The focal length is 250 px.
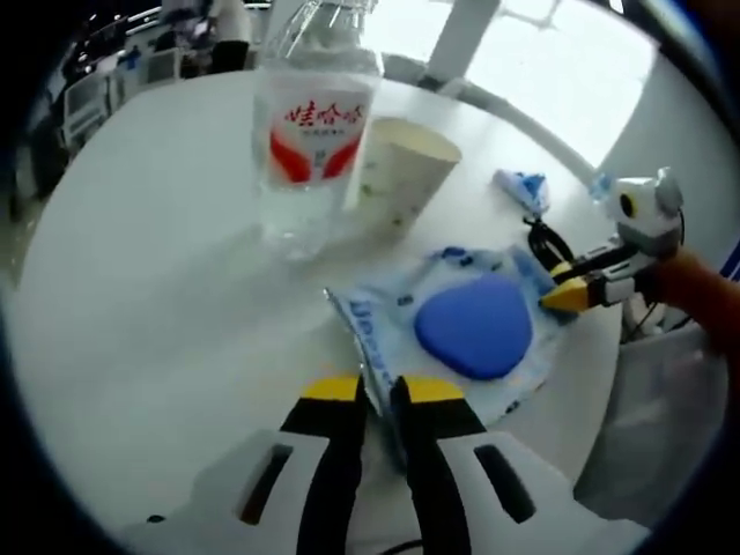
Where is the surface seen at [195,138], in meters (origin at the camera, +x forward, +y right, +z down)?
(0.216, -0.240, -0.174)

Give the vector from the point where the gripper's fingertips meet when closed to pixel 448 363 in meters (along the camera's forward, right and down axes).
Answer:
(0.008, 0.042, 0.004)

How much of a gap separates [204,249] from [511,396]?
8.93 inches

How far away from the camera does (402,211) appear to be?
173 mm

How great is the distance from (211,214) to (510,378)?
25.0 cm

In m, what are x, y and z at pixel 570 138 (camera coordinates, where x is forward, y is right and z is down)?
(1.493, 1.758, -1.228)

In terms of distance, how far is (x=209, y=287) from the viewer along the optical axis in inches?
4.89

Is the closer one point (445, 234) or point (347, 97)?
point (347, 97)

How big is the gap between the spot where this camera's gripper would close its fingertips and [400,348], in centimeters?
1.9

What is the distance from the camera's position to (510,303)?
0.177 meters

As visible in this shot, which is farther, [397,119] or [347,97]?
[397,119]

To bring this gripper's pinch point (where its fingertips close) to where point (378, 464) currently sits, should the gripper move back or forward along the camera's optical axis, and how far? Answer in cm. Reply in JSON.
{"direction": "back", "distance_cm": 3.0}

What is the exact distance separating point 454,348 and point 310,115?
0.465 feet

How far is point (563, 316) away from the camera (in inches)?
7.50

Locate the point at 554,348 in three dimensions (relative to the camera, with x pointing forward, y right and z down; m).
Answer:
(0.160, 0.146, 0.065)

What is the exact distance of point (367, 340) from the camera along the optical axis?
0.131 meters

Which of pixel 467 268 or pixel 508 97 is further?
pixel 508 97

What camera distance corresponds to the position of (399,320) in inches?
5.71

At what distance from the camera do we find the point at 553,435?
0.122 meters

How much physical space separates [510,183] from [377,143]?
313mm

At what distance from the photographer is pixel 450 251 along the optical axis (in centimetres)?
20.0

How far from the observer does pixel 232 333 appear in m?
0.114

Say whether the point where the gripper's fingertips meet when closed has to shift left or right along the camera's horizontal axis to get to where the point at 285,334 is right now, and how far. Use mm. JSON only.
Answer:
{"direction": "left", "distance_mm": 50}

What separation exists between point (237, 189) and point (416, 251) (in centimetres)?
16.5

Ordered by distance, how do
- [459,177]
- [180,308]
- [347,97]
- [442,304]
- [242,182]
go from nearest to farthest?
[347,97] < [180,308] < [442,304] < [242,182] < [459,177]

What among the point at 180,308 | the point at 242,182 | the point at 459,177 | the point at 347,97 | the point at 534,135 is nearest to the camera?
the point at 347,97

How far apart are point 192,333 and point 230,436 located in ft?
0.196
